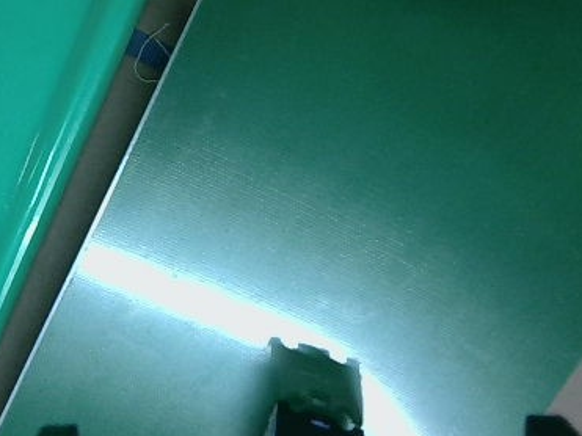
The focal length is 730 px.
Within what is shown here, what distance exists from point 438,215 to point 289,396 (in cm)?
7.4

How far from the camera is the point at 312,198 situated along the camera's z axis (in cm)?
21.1

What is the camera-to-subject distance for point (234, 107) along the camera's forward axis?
0.667 ft

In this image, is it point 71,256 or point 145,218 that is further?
point 71,256

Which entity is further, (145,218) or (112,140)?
(112,140)

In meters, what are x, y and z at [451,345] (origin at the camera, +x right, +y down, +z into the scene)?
(0.048, 0.038, 0.226)

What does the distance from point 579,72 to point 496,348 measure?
85mm

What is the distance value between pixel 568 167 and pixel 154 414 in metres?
0.15

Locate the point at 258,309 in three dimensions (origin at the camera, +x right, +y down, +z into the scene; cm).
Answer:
(-1.0, 2.8, 22.3)

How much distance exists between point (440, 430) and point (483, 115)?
0.10 metres

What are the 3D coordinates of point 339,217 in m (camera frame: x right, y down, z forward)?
(0.014, 0.000, 0.213)

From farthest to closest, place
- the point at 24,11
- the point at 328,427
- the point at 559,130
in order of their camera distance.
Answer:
1. the point at 24,11
2. the point at 328,427
3. the point at 559,130

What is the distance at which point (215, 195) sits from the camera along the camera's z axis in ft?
0.69

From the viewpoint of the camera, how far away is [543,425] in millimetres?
145

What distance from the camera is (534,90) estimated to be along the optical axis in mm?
201

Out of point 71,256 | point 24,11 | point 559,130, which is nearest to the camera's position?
point 559,130

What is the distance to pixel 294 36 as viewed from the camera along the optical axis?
0.646ft

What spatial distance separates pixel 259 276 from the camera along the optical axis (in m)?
0.22

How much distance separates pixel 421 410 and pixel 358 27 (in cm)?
12.0

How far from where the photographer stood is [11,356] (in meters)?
0.30

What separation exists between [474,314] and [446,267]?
0.057 ft

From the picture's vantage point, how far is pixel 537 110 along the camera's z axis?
0.20 m

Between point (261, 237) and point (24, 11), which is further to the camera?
point (24, 11)
